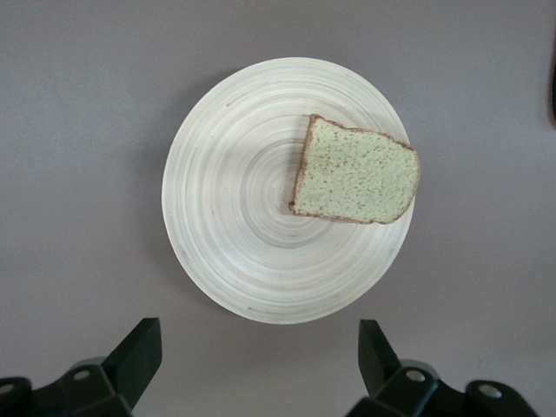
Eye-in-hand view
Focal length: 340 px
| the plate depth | 41.3 centimetres |
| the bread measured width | 14.2 centimetres |
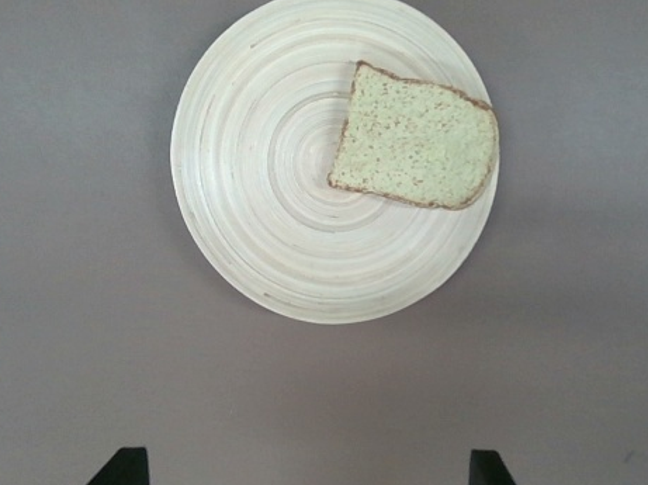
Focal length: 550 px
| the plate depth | 54.1 centimetres |
